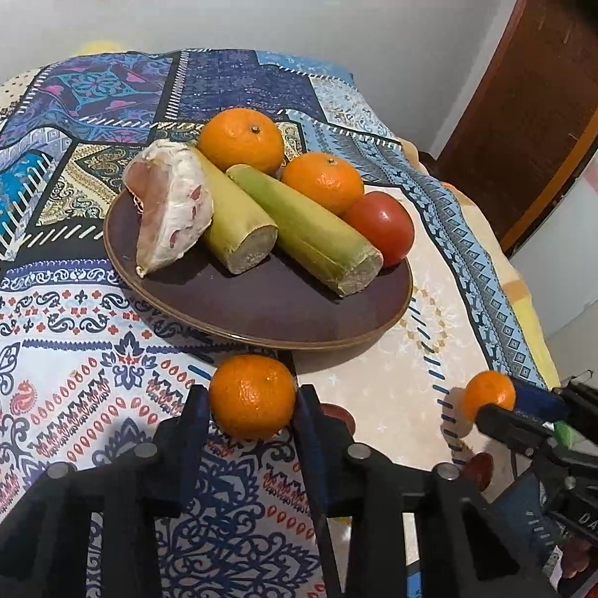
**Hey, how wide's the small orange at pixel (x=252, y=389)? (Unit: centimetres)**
The estimated width of the small orange at pixel (x=252, y=389) is 3.4 cm.

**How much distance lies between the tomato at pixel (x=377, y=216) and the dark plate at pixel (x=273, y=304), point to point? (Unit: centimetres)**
The distance separating the tomato at pixel (x=377, y=216) and the dark plate at pixel (x=273, y=304) is roughly 8.2 cm.

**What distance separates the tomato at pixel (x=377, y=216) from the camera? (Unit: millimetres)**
Looking through the camera, the tomato at pixel (x=377, y=216) is about 161 mm away.

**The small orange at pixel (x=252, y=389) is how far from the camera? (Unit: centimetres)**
The small orange at pixel (x=252, y=389) sits 11.1 cm from the camera.

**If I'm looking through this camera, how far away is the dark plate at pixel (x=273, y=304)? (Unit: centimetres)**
The distance from the camera to the dark plate at pixel (x=273, y=304) is 15.4 cm.

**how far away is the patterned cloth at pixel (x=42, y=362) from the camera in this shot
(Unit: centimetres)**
The patterned cloth at pixel (x=42, y=362) appears at a camera distance of 11.9 cm.

